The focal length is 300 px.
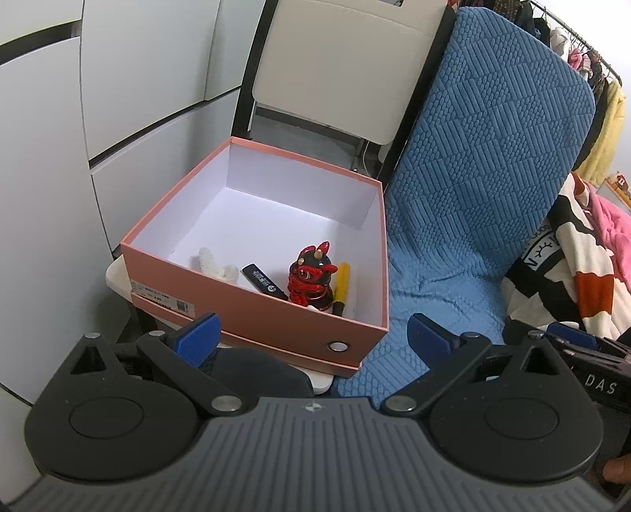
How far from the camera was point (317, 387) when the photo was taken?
13.80 inches

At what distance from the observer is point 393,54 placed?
430mm

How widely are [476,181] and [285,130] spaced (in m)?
1.596

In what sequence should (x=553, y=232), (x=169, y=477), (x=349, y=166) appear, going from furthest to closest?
(x=349, y=166)
(x=553, y=232)
(x=169, y=477)

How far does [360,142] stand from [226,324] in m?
1.730

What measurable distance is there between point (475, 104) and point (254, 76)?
0.429 m

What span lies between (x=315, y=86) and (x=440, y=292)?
1.537 feet

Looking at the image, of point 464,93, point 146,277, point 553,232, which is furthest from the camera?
point 553,232

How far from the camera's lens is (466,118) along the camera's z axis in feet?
1.486

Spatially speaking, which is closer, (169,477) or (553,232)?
(169,477)

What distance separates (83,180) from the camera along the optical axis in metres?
0.367

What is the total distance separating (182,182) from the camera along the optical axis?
395 mm

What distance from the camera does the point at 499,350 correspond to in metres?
0.080

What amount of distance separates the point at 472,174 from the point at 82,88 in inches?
26.98

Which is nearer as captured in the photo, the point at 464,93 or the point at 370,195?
the point at 464,93

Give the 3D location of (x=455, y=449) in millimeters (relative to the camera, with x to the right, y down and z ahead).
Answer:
(27, 39, 42)

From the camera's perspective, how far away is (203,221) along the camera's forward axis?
51.2cm

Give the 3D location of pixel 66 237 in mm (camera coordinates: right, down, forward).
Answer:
(-407, -17, 362)

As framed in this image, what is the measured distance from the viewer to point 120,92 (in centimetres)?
36.5

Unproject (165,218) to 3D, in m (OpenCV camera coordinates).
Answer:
(-0.207, -0.040, 0.375)

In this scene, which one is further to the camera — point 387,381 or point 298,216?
point 298,216

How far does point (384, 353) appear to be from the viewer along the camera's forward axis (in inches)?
16.27

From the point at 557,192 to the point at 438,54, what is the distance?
0.375m
